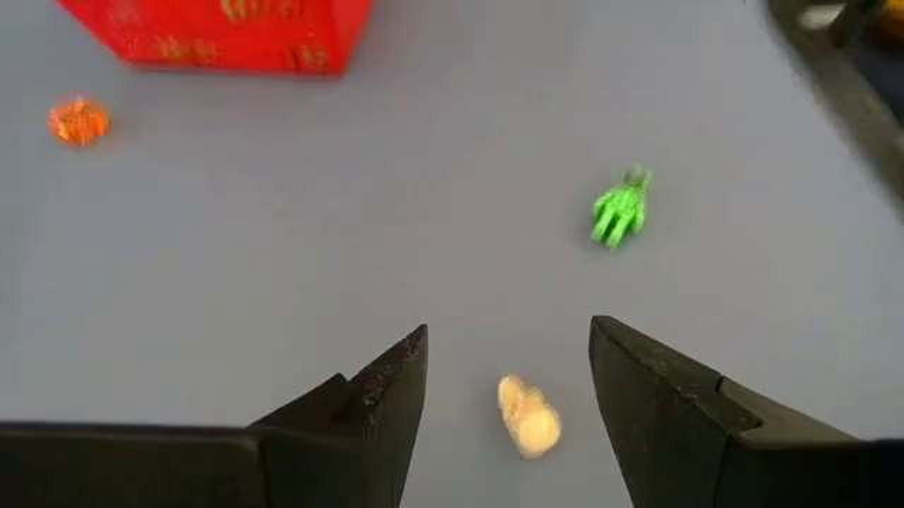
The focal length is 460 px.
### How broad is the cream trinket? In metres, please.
~0.015 m.

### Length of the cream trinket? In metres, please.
~0.025 m.

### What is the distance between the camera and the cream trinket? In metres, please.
~0.136 m.

